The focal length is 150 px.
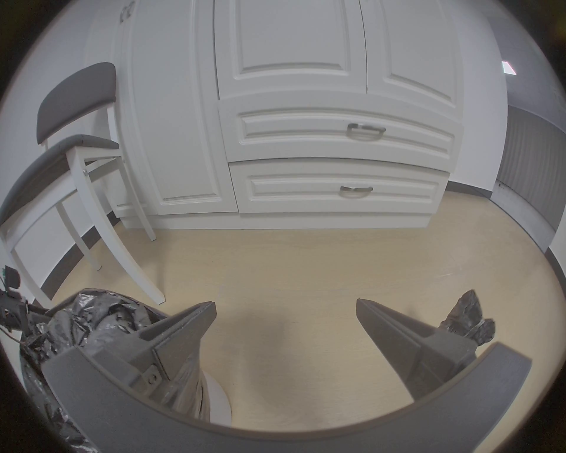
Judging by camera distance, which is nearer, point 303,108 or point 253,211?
point 303,108

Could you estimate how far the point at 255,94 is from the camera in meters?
0.31

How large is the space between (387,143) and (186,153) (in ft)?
2.03

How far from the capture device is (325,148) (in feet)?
1.26

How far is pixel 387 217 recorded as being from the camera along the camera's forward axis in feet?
1.69

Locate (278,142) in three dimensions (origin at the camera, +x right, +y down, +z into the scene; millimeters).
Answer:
(-11, -231, 384)

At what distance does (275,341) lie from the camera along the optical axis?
27.0 centimetres

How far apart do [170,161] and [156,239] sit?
0.36 meters

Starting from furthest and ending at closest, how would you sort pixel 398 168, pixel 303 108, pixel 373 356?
pixel 398 168
pixel 303 108
pixel 373 356

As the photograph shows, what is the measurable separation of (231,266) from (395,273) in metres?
0.49

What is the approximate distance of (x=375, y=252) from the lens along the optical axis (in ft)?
1.49

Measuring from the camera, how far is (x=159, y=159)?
42.5cm

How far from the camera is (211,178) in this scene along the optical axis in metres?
0.47

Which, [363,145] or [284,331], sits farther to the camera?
[363,145]

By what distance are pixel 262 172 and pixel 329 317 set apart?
0.43m

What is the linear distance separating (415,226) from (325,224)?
0.41 m

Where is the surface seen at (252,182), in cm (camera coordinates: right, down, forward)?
(-9.6, -14.1, 47.1)

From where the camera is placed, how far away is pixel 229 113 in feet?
1.12

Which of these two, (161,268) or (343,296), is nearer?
(343,296)

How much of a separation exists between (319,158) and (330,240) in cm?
27.2

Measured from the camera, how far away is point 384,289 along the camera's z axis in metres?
0.34

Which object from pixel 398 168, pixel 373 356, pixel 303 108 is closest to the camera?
pixel 373 356

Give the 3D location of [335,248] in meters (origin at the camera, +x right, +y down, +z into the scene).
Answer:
(0.174, 0.070, 0.484)
